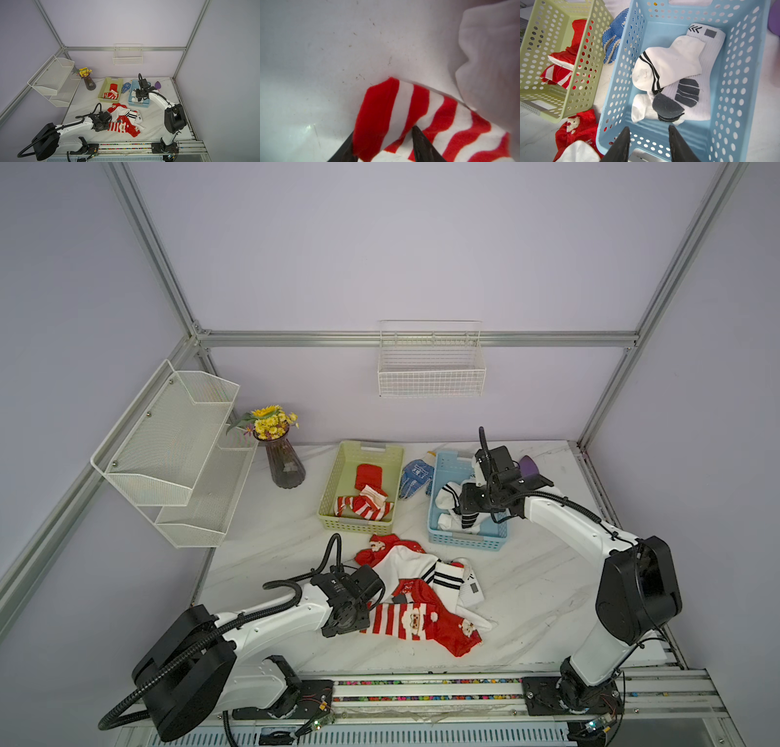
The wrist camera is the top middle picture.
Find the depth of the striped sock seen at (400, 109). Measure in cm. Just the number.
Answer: 8.1
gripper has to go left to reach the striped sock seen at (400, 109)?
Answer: No.
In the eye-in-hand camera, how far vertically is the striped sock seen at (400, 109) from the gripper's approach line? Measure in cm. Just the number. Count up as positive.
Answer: 3.0
